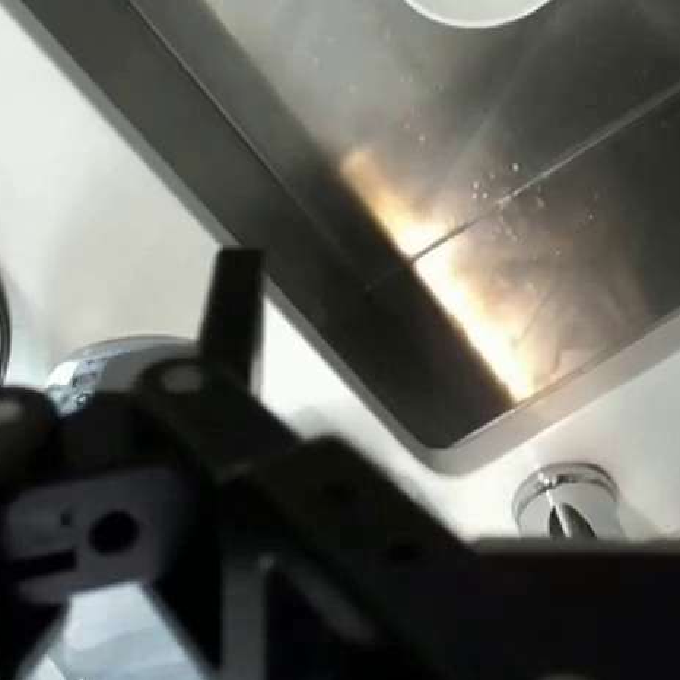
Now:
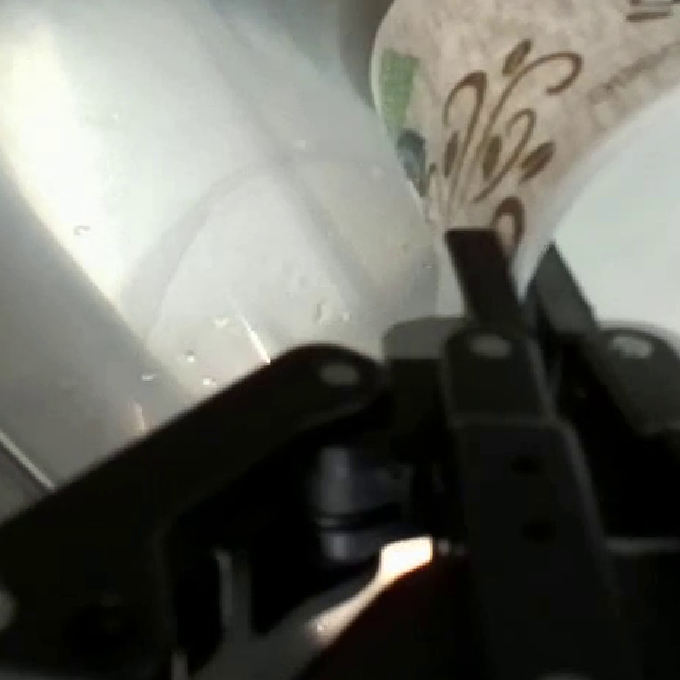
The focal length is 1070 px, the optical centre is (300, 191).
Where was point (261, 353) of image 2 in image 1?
[358, 59]
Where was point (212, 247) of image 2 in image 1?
out of view
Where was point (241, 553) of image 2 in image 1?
on the gripper
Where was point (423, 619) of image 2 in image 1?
on the gripper
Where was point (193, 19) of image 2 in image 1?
out of view
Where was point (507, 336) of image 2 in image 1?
on the gripper
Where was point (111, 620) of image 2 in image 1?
on the gripper
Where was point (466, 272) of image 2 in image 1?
on the gripper
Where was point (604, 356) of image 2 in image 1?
on the gripper
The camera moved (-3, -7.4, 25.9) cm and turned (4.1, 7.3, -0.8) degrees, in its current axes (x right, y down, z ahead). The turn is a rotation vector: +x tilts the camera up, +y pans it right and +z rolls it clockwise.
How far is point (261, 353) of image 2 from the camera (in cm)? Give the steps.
In image 1: (358, 59)
Lens distortion: small
Corrected for the turn = (358, 59) rotated by (-4.1, -7.3, 0.8) degrees = (223, 136)
Disparity in y = 136 - 353 = -217 px
Pixels from centre = 136 - 191 = -55 px
Depth = (focal length * move down - pixels from centre * move ahead) / disparity = (1070 * (-7.4) - (-55) * 25.9) / (-217) = (-7918 - (-1424.5)) / (-217) = -6493.5 / (-217) = 29.9 cm
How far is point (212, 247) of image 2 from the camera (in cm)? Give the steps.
In image 1: out of view, so can't triangulate
Depth by eye ≈ 28.3 cm
